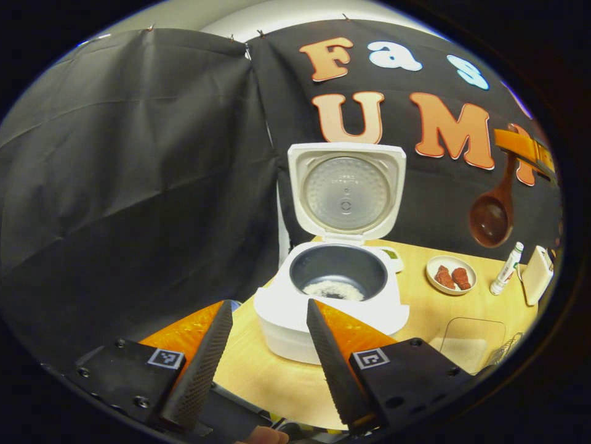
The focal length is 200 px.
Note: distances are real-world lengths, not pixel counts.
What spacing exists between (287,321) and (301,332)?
0.99 inches

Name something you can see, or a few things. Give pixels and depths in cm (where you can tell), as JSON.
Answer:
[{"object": "rice cooker", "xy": [332, 302]}, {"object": "table", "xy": [268, 370], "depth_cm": 27.9}]

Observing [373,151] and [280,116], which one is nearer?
[373,151]

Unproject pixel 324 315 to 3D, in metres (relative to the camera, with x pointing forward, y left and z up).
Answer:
(0.117, -0.021, -0.070)

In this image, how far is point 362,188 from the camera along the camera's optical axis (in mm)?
391

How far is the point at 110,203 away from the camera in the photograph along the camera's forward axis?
357 mm

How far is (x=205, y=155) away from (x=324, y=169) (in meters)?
0.497

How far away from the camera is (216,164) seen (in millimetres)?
710

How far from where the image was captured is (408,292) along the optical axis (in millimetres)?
452

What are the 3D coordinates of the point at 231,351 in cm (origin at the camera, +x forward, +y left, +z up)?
(31.3, 12.3, -31.0)

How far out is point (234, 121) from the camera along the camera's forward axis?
0.753 meters

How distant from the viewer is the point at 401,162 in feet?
1.051

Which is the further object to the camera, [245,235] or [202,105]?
[245,235]

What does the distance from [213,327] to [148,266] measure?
614 mm

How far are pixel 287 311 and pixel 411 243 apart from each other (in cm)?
70.8

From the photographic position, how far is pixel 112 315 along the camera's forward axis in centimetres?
38.0

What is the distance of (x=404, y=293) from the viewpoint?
450 mm
